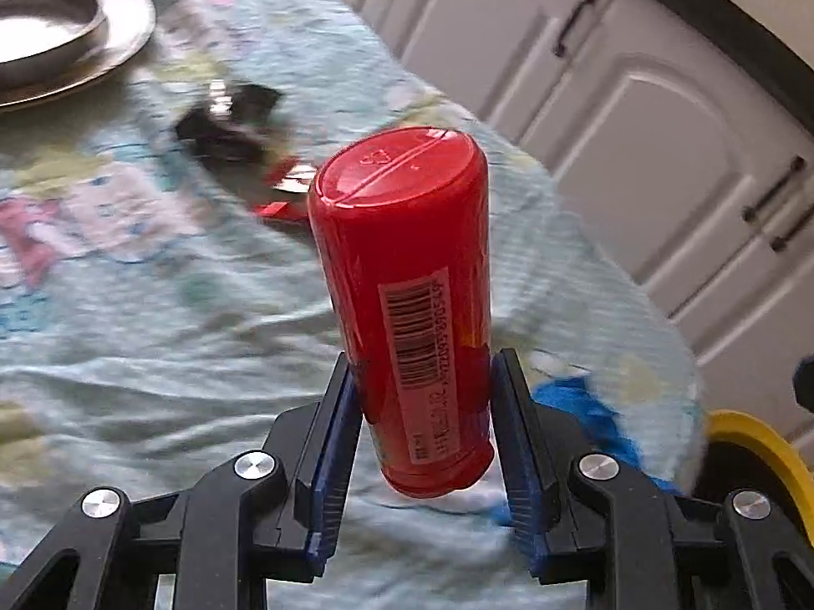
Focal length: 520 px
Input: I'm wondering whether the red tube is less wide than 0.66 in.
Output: No
